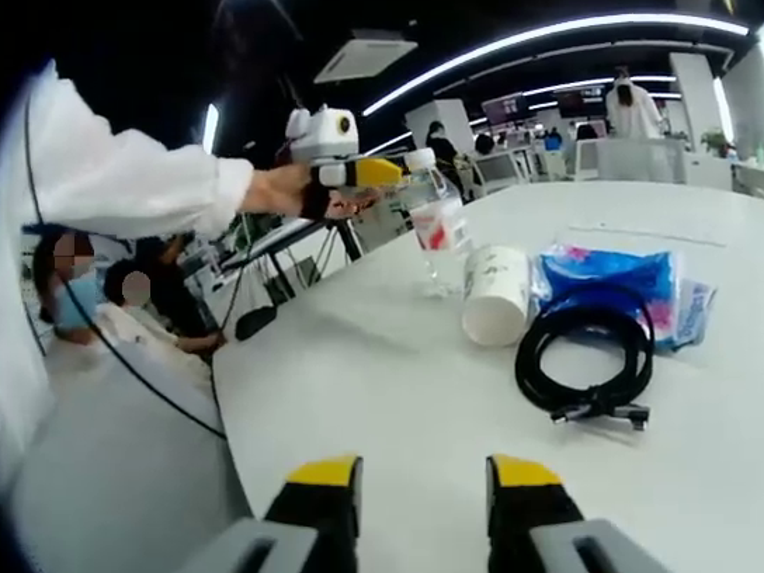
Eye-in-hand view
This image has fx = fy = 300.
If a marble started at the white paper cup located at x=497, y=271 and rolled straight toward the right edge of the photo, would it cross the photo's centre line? no
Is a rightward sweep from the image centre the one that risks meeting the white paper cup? yes
